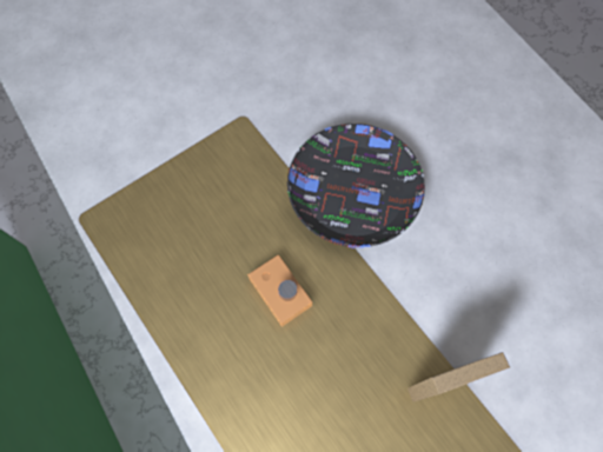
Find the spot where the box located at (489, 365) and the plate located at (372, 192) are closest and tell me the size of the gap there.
0.18 m.
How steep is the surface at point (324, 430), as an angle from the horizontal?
0°.
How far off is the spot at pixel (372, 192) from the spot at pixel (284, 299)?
0.20 m.
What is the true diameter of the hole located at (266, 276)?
0.01 m.
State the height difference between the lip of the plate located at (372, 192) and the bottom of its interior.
0.02 m.
